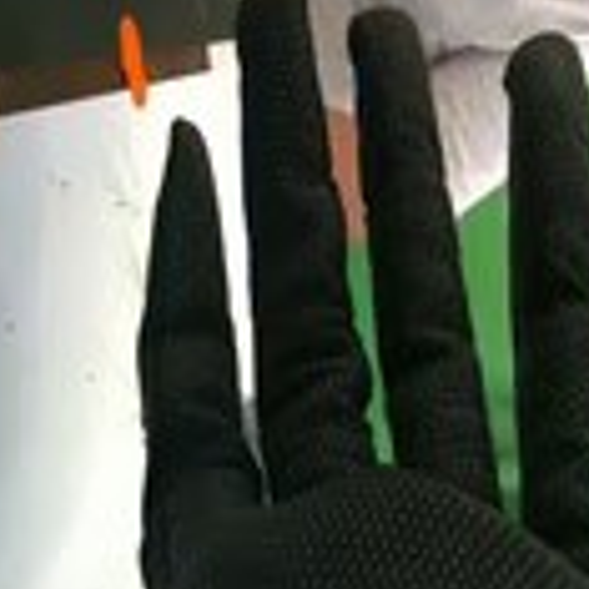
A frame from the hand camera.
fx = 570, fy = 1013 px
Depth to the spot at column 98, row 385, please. Approx. 19.1 cm
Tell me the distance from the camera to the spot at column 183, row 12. Approx. 25.5 cm
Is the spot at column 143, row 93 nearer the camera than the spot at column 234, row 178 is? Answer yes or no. Yes
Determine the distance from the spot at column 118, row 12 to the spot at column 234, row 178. Approx. 9.3 cm
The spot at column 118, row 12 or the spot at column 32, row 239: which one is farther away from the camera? The spot at column 118, row 12
